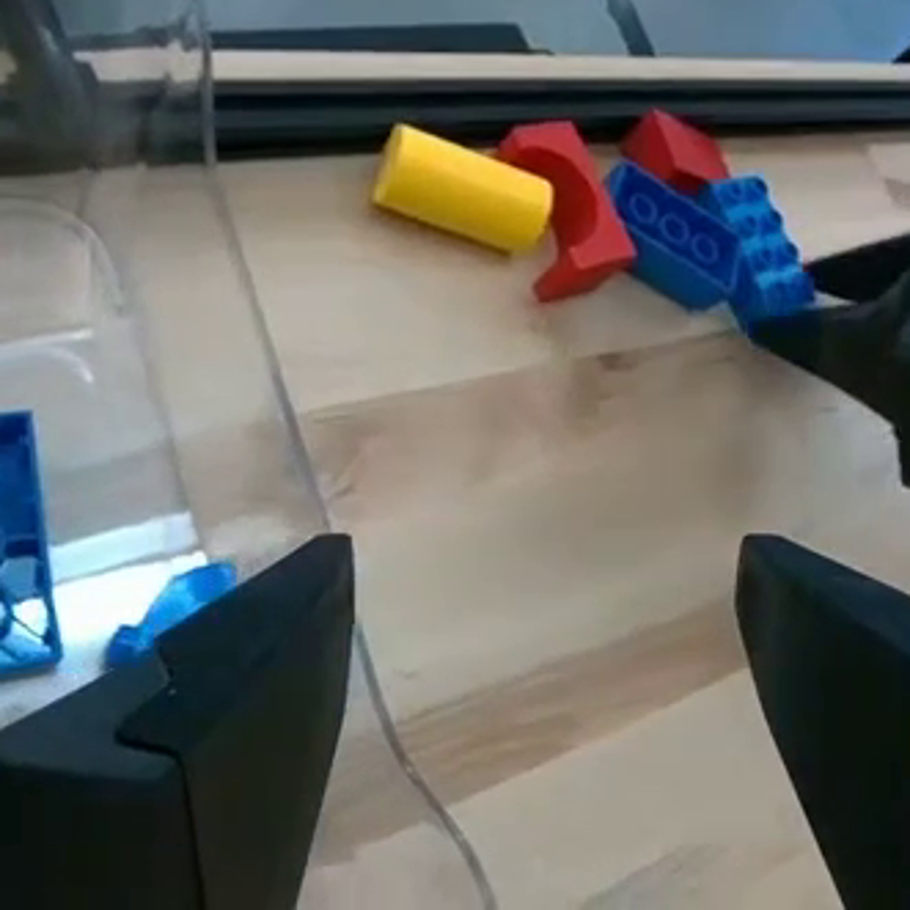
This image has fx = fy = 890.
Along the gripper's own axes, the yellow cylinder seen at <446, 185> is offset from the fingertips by 19 mm to the left, 27 mm up and 229 mm forward.
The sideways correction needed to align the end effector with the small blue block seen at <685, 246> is 77 mm to the right.
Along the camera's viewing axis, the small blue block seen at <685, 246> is 365 mm out.
